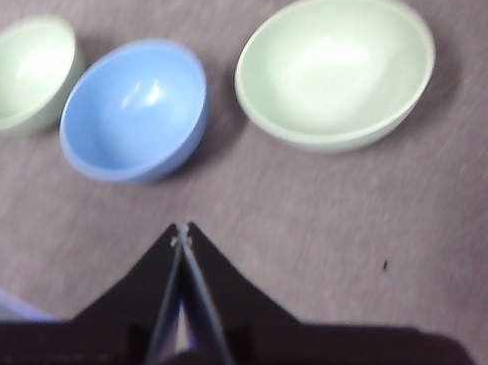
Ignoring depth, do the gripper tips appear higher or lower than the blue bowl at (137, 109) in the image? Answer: Lower
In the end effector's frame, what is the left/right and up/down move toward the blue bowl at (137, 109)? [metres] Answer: Left by 0.044 m, down by 0.052 m
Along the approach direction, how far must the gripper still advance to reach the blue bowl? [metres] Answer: 0.309 m
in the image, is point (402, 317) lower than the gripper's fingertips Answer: Yes
